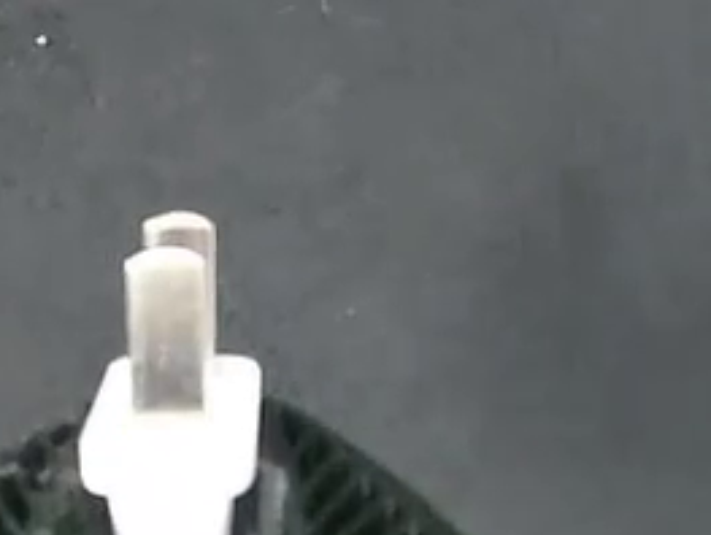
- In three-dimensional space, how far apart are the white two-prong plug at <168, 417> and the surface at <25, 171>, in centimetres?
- 8.4 centimetres.
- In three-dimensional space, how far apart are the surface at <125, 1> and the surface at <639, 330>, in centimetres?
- 9.8 centimetres.
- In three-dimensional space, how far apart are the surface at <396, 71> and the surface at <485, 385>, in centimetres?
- 5.7 centimetres.
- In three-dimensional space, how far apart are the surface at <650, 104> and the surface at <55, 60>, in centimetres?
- 8.8 centimetres.
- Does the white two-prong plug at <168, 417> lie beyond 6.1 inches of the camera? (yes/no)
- No.
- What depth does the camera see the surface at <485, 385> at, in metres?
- 0.208 metres.
